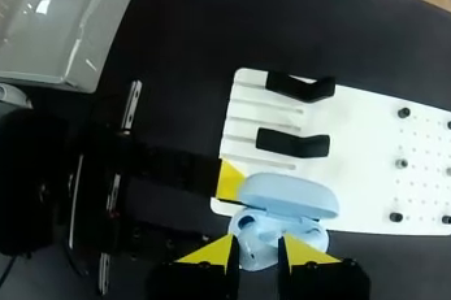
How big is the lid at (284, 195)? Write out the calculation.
Physical span ≈ 4.4 cm
Edges: (240, 188), (336, 204)
Span in the image = √((336 - 240)² + (204 - 188)²) = 97 px
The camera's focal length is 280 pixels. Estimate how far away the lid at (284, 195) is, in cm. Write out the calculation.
Distance from the camera = focal length × physical span / span in the image = 280 × 4.4 / 97 = 12.7 cm
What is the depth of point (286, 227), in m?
0.130
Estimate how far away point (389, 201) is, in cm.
27.9
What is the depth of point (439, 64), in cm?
32.5
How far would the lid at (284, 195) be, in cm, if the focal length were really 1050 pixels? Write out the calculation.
Distance from the camera = focal length × physical span / span in the image = 1050 × 4.4 / 97 = 47.6 cm
